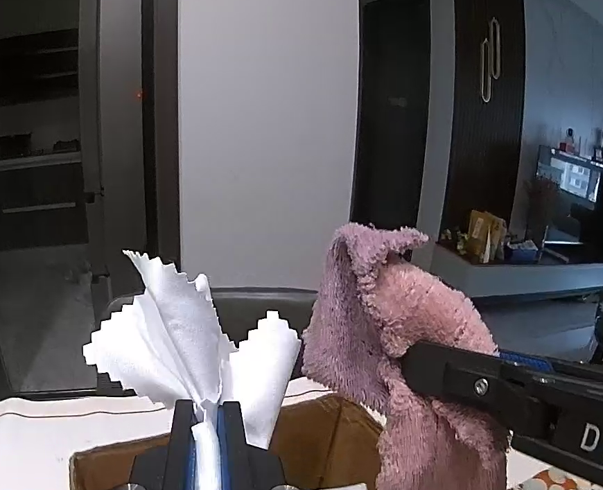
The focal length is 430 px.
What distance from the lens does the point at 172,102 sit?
1.18m

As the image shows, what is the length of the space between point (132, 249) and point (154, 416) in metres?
1.04

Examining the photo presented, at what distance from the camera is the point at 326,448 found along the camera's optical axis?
36.4 cm

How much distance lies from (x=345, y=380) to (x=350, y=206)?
1.36 metres

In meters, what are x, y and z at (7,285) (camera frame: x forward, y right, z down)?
(2.281, -1.884, 0.219)

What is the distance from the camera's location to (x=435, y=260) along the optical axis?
263.5 centimetres

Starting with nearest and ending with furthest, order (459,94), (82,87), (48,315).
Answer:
(82,87), (48,315), (459,94)

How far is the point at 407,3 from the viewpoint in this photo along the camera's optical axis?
8.774ft

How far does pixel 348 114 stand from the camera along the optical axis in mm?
1381

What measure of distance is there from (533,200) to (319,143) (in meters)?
1.97

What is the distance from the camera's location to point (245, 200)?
135.2 centimetres

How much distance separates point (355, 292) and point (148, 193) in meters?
1.27

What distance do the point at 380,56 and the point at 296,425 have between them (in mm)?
3327

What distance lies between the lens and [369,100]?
3376 millimetres

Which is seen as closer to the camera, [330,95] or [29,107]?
[330,95]

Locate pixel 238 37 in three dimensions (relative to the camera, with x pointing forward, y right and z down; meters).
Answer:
(1.180, -0.157, -0.636)

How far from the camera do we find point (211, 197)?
1.31 metres

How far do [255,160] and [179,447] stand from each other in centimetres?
127.6

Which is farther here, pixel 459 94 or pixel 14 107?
pixel 14 107

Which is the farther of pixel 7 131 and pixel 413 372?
pixel 7 131

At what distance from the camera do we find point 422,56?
263.9 centimetres

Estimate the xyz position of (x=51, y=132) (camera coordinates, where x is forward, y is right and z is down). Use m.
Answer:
(2.915, -1.930, -0.980)

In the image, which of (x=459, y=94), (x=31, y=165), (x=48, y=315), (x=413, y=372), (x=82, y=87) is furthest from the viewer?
(x=31, y=165)
